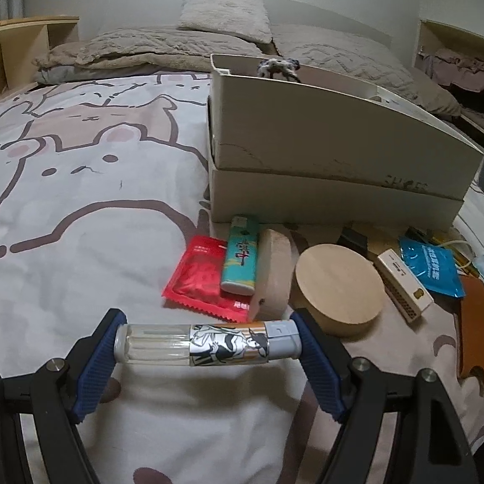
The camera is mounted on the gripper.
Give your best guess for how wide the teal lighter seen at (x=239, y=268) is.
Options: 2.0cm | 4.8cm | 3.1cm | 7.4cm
2.0cm
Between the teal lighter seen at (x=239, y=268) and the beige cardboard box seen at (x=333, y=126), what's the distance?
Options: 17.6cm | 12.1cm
12.1cm
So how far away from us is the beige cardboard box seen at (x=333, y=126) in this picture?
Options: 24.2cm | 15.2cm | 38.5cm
15.2cm
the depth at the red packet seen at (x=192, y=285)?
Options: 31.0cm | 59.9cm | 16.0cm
16.0cm
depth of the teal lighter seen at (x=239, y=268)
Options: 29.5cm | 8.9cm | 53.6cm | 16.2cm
16.2cm
